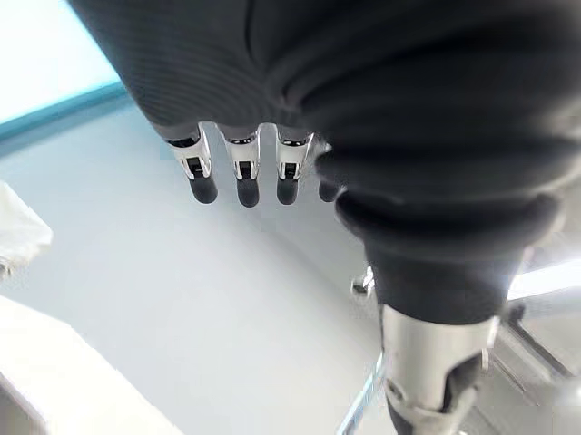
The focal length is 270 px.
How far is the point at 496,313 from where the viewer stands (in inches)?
2.96

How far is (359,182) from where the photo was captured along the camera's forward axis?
0.208 feet

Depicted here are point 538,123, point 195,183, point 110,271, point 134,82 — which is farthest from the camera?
point 110,271

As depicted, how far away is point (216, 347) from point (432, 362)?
110.8cm

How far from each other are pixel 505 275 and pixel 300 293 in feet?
4.008

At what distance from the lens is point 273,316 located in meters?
1.177

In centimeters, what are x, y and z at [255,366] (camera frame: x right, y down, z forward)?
(-16.2, 54.3, 106.7)

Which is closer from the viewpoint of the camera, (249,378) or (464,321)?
(464,321)

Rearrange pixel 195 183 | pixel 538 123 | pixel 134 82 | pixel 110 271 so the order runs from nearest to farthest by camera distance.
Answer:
pixel 538 123, pixel 134 82, pixel 195 183, pixel 110 271

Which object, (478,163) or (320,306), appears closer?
(478,163)

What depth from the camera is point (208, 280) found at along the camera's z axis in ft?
3.770

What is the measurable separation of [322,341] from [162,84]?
4.092 ft

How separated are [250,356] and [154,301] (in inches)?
16.66

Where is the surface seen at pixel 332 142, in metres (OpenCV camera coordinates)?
(0.009, -0.020, 0.066)

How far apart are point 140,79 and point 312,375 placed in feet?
4.037

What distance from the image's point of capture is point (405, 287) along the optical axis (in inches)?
2.97

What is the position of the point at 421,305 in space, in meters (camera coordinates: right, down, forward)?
(0.035, 0.022, 0.076)

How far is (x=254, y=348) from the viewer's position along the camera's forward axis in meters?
1.095

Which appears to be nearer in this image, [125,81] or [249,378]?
[125,81]

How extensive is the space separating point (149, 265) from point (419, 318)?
120.0 cm

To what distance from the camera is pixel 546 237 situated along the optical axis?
0.064 m

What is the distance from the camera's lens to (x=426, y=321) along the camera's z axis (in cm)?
7.9

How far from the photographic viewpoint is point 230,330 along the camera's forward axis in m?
1.094
